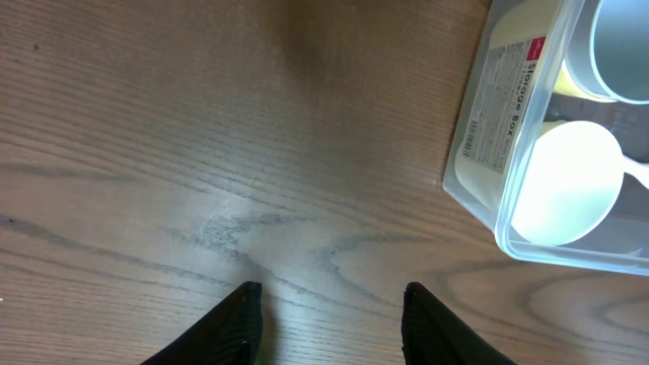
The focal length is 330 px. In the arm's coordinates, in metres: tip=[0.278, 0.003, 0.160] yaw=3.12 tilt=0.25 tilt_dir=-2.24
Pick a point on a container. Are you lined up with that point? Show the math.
Container: at (512, 100)
Going straight down, the gripper lands at: (292, 173)
Offset right in the picture ≈ 0.126 m
Offset up in the picture ≈ 0.058 m
Picture right, in the arm's axes = (cos(yaw), sin(yaw)) = (cos(3.12), sin(3.12)) = (-1.000, 0.022)
Picture up, in the arm's axes = (-sin(yaw), cos(yaw)) = (-0.022, -1.000)
Move = offset right · picture right + offset up · picture up = 0.126 · (-1.000, 0.022) + 0.058 · (-0.022, -1.000) = (-0.127, -0.055) m
Target = tip + move = (0.278, 0.003) + (-0.127, -0.055) = (0.151, -0.052) m
Length of the move = √((-0.127)² + (-0.055)²) = 0.138 m
Lined up (within 0.02 m)? 0.138 ≥ 0.02, so no
